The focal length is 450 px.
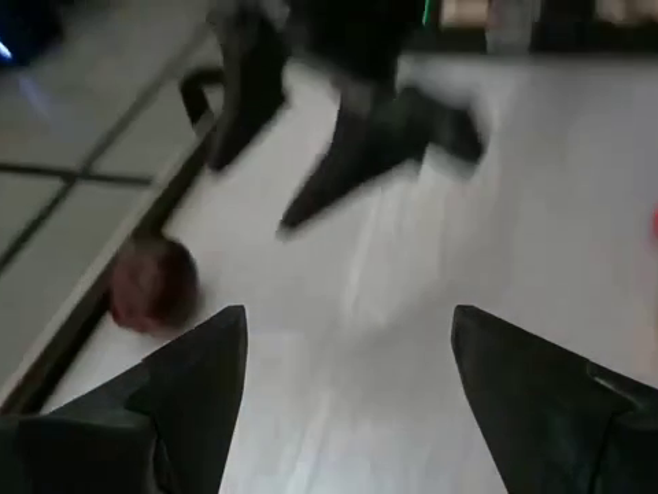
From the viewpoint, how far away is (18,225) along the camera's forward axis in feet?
5.941

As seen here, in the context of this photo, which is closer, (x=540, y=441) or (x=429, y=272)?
(x=540, y=441)

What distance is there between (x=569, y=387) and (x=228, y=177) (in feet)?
1.502

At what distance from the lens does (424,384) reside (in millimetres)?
316

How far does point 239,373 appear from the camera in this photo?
95 millimetres

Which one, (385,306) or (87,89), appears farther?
(87,89)

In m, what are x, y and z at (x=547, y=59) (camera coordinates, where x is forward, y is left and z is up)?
(0.560, -0.270, 0.232)

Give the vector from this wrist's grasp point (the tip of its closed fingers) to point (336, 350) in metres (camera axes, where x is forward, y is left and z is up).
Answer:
(0.230, 0.000, -0.059)

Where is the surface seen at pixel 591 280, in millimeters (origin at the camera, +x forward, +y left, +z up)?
(353, -204, -26)

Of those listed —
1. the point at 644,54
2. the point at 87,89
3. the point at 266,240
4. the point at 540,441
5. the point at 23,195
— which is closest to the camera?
the point at 540,441

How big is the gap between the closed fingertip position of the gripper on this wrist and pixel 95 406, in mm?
63

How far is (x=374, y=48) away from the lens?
227 mm

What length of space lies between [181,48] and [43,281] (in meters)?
1.777

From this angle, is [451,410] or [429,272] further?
[429,272]

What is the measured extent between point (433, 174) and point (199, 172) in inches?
10.10

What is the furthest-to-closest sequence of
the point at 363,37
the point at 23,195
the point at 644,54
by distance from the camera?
the point at 23,195
the point at 644,54
the point at 363,37

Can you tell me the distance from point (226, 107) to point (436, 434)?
0.807ft

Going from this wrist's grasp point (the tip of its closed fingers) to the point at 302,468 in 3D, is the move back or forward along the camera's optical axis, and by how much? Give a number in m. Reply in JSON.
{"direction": "forward", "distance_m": 0.179}

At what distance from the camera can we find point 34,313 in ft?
4.897

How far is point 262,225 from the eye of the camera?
1.430 feet

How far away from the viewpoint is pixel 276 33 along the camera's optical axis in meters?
0.254

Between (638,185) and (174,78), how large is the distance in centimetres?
253.3

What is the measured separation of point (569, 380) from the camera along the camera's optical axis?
0.069 metres

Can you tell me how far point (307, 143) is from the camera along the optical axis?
1.674ft

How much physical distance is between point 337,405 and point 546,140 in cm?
34.4

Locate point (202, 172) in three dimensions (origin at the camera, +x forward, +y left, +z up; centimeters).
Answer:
(49.9, 14.5, 8.5)

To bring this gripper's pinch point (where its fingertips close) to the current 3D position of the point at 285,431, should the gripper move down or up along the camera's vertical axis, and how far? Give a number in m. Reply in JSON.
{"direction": "down", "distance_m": 0.108}
